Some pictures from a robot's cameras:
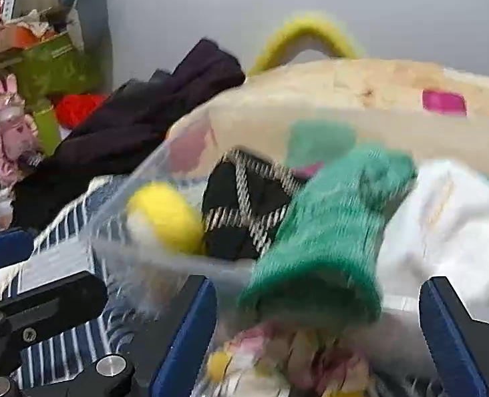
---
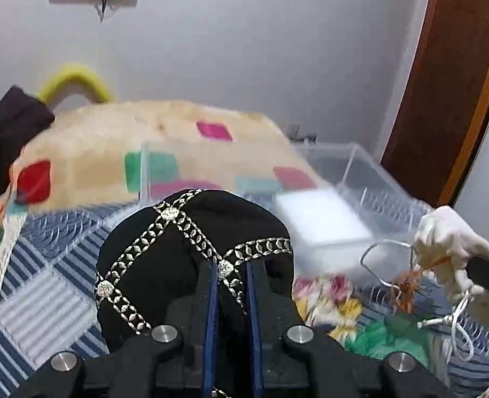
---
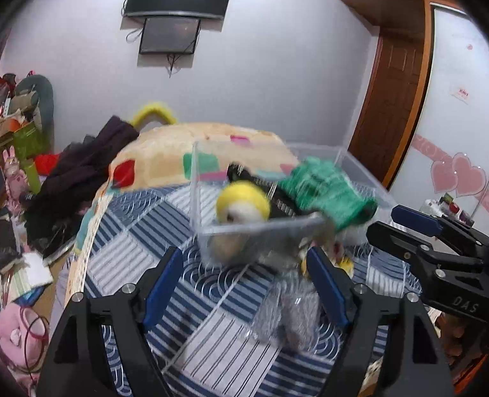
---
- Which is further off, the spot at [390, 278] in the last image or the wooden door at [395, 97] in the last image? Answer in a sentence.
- I think the wooden door at [395, 97] in the last image.
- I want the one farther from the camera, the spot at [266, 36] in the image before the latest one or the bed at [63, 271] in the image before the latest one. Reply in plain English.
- Looks like the spot at [266, 36] in the image before the latest one.
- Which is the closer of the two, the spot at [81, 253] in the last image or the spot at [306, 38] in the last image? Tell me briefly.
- Closer: the spot at [81, 253] in the last image
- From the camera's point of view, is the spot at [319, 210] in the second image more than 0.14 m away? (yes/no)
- Yes
